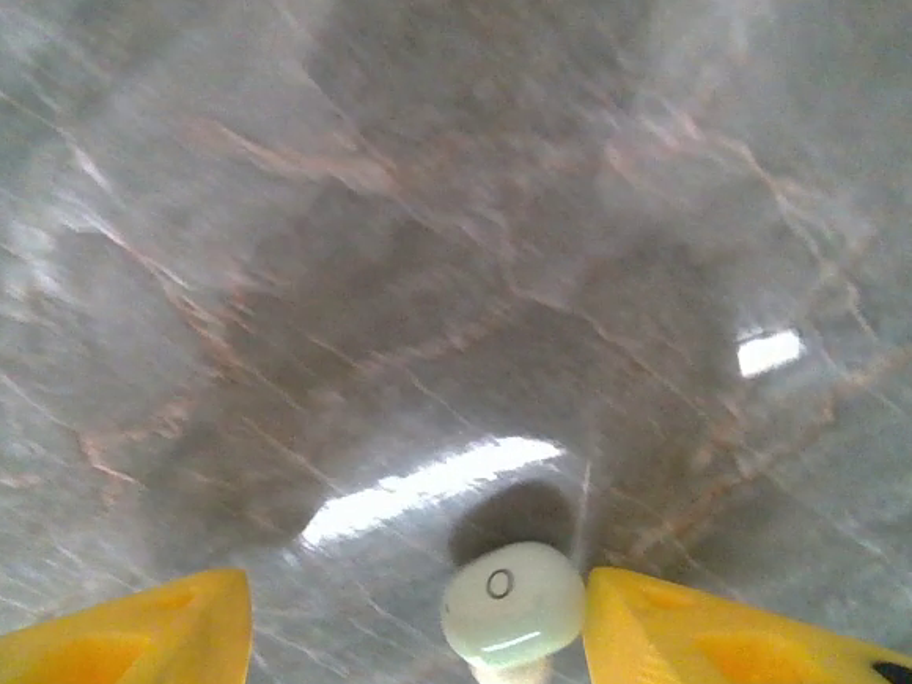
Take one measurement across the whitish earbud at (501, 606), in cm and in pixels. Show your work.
Physical size ≈ 1.9 cm
Edge pixels: (453, 575), (563, 647)
Size in the image = sqrt((563 - 453)^2 + (647 - 575)^2) = 131 px
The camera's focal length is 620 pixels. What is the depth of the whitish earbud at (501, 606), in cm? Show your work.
Distance = focal length * physical size / size in the image = 620 * 1.9 / 131 = 9.0 cm
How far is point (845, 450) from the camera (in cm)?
7.9
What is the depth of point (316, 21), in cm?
6.3
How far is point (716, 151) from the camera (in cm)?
6.5
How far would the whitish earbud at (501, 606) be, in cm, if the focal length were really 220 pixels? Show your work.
Distance = focal length * physical size / size in the image = 220 * 1.9 / 131 = 3.2 cm
